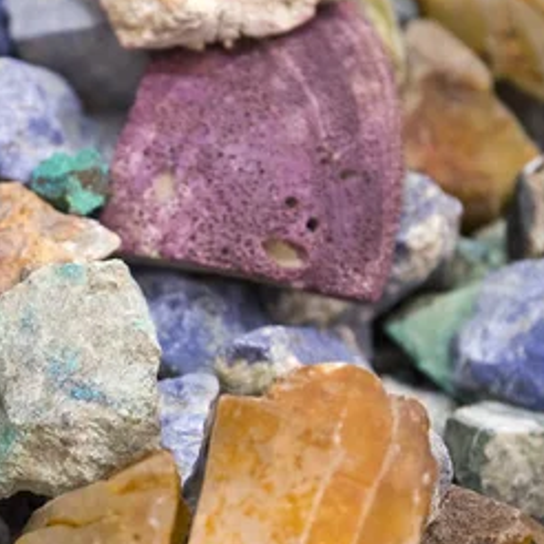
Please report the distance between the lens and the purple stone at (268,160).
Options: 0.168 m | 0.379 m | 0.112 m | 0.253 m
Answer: 0.379 m
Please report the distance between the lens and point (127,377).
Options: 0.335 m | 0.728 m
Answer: 0.335 m
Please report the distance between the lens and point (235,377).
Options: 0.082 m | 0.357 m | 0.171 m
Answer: 0.357 m
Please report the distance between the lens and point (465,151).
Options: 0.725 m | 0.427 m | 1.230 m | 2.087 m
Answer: 0.427 m
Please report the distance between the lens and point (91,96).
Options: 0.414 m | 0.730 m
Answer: 0.414 m
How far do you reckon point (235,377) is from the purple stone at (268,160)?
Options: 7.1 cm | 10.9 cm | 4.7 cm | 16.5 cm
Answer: 4.7 cm
